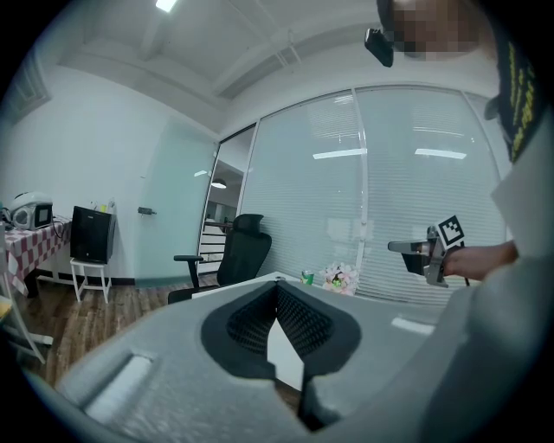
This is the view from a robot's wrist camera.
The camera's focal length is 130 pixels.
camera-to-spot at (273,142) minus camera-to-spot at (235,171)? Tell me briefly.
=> -79.0 cm, approximately.
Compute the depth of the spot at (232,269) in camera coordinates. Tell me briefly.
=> Close to 99.4 cm.
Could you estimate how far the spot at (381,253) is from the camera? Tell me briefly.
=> Roughly 61.8 cm.
